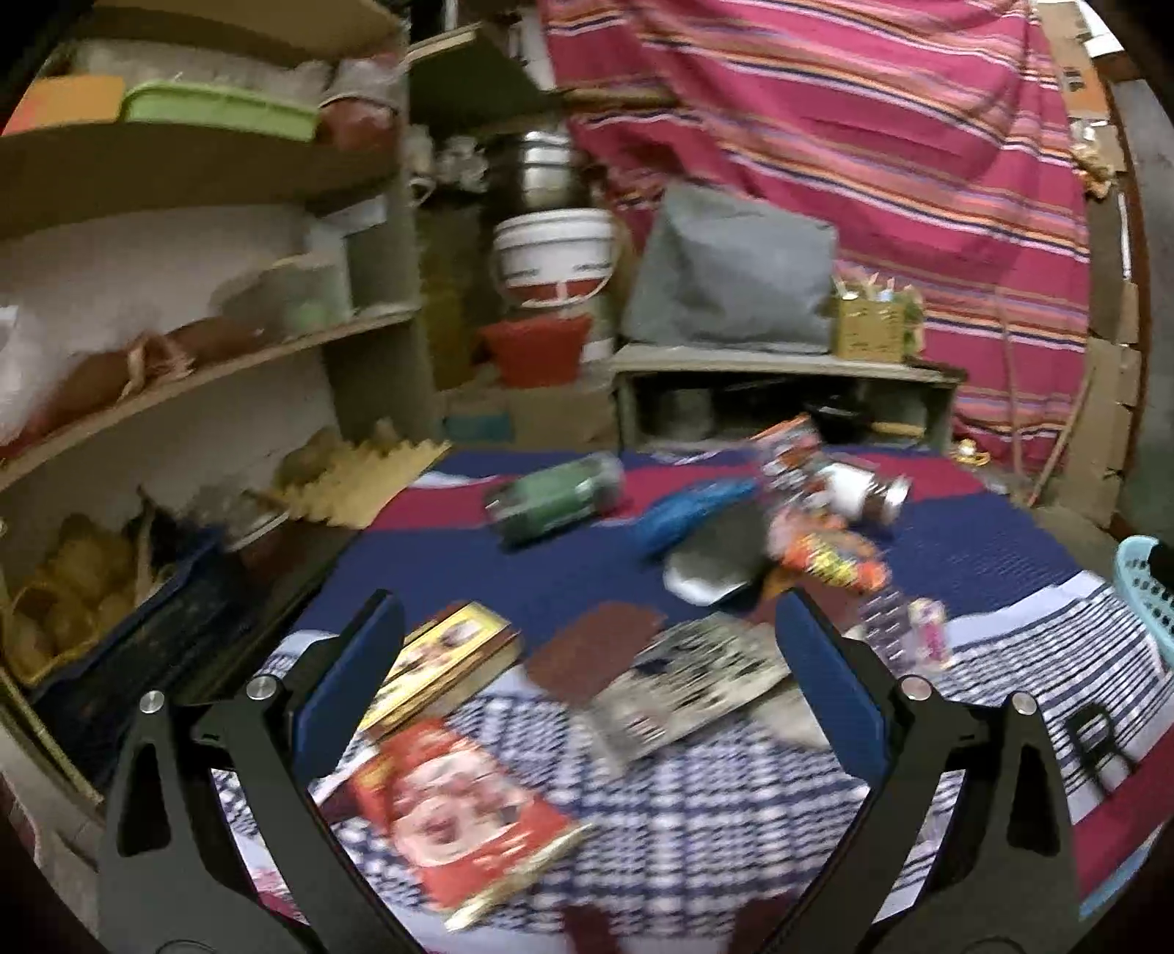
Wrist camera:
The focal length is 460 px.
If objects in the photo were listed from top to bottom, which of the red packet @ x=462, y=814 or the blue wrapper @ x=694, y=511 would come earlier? The blue wrapper.
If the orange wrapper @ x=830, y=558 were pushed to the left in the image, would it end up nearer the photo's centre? Yes.
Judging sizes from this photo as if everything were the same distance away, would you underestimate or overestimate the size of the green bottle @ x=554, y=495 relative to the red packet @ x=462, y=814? Underestimate.
